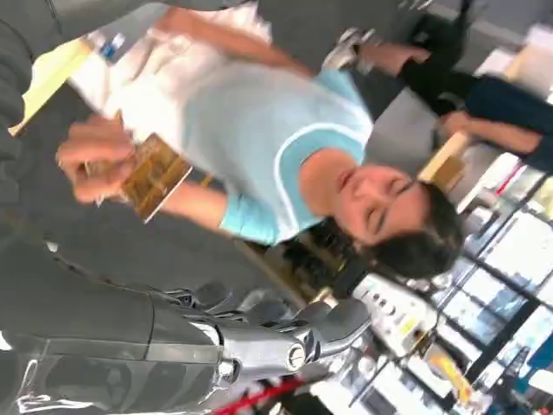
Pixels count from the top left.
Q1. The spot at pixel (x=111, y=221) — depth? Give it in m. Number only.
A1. 1.805

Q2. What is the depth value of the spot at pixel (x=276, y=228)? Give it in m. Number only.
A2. 0.824

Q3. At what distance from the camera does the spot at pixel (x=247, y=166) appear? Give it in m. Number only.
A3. 0.814

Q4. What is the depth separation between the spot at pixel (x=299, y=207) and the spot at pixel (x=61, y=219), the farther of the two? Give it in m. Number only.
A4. 0.799

